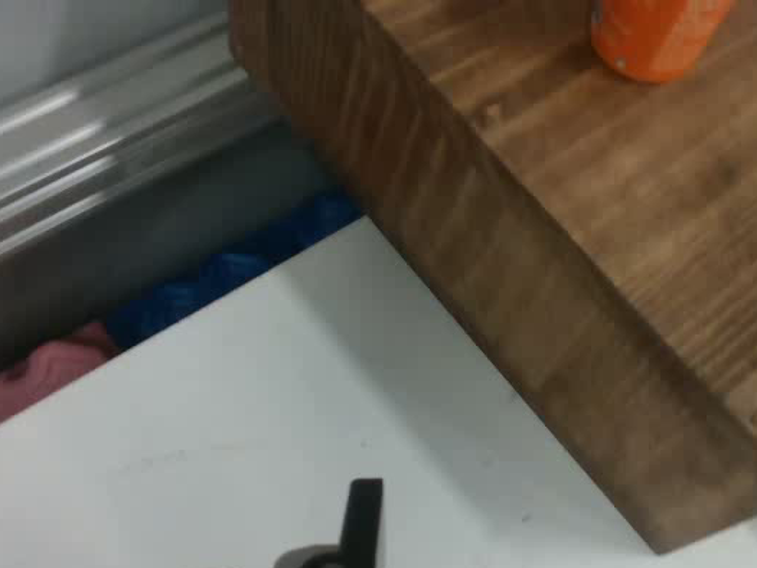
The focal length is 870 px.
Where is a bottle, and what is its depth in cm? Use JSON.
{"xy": [649, 39], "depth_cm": 37.8}
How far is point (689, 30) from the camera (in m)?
0.372
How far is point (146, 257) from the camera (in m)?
0.668
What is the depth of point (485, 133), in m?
0.377
